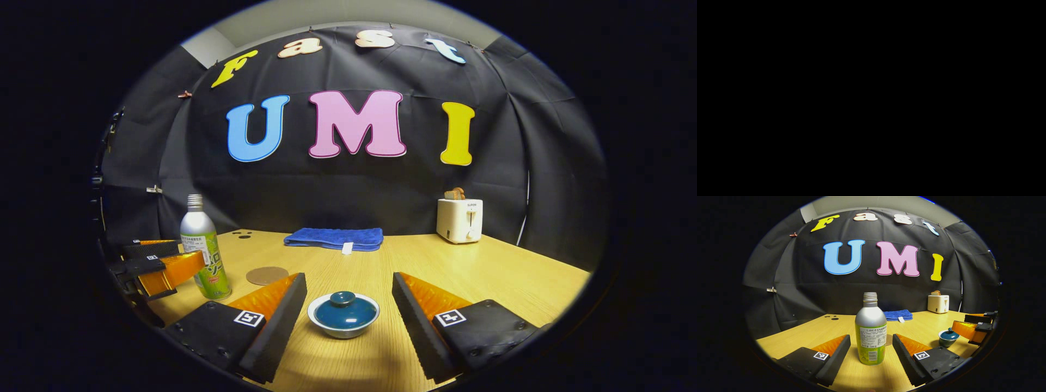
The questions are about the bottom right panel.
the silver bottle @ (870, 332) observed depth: 150 mm
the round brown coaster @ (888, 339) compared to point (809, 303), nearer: the round brown coaster @ (888, 339)
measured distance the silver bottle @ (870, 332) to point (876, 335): 13 mm
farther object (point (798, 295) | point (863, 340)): point (798, 295)
